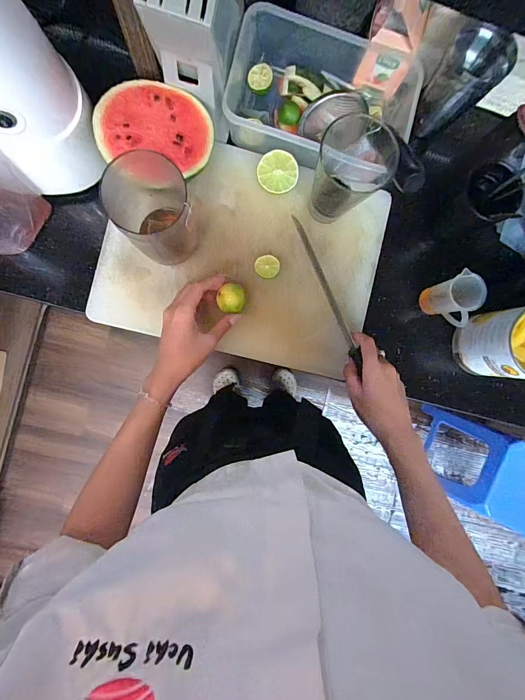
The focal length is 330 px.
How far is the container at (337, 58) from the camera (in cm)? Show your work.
Edges: (231, 67), (413, 122)
Physical span: about 27.5 cm
Span in pixels = sqrt((413 - 231)^2 + (122 - 67)^2) = 190 px
Depth = focal length * physical span / span in pixels = 330 * 27.5 / 190 = 47.8 cm
